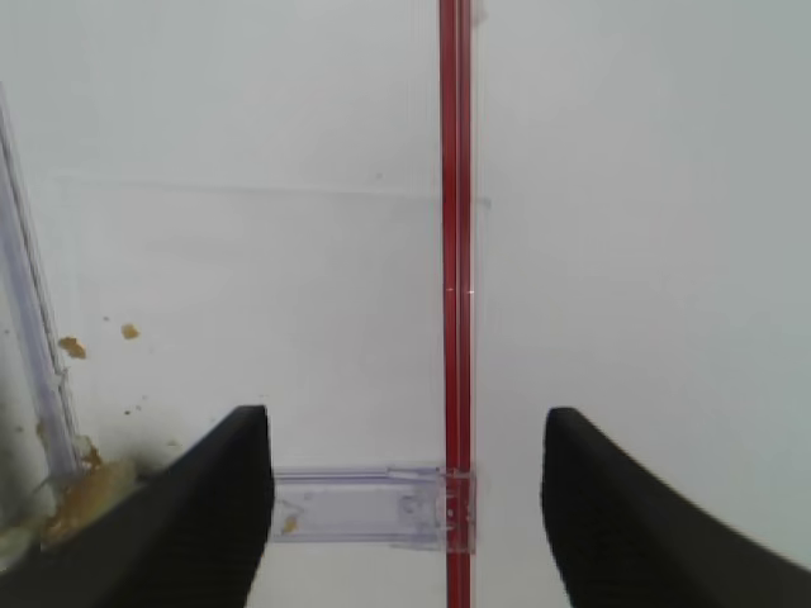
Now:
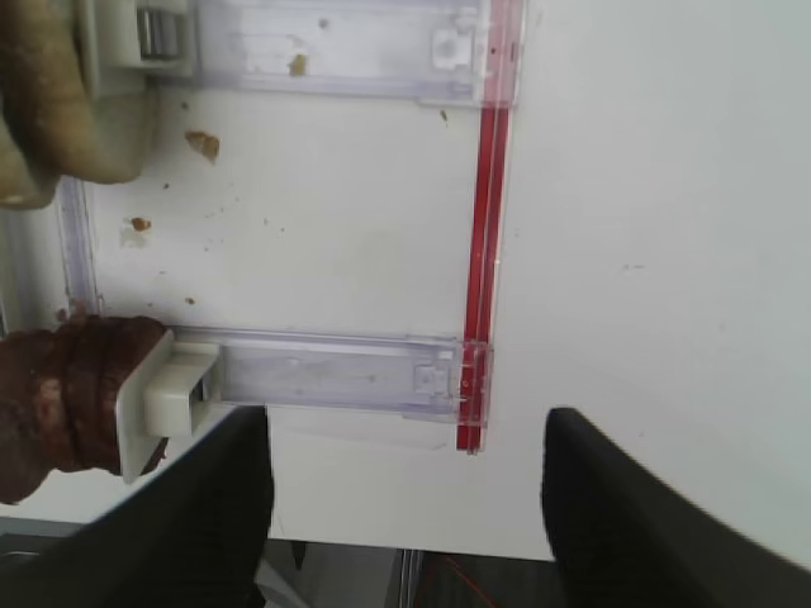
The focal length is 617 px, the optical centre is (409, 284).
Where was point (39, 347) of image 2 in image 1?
out of view
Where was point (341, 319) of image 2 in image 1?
out of view
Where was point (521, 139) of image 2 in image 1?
[482, 566]
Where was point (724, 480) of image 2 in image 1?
out of view
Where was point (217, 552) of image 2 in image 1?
on the gripper
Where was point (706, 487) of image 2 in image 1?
out of view
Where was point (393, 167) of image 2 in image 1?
[376, 590]
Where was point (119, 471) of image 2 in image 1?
out of view
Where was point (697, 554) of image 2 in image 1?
on the gripper
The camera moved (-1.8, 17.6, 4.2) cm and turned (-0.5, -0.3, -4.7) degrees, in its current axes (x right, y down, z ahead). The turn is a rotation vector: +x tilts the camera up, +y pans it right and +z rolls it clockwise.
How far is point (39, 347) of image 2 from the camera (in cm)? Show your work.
Match in image 1: out of view, so can't triangulate
Depth by eye ≈ 21.7 cm
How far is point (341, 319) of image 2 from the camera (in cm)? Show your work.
Match in image 1: out of view, so can't triangulate
Depth by eye ≈ 25.6 cm
